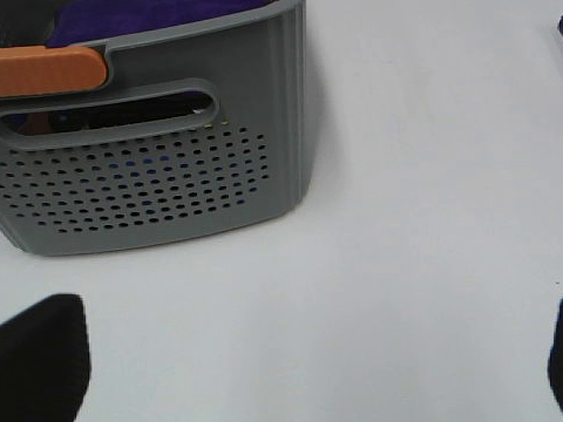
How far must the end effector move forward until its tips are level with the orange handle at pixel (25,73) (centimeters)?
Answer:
18 cm
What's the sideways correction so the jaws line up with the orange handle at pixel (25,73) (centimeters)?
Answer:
14 cm left
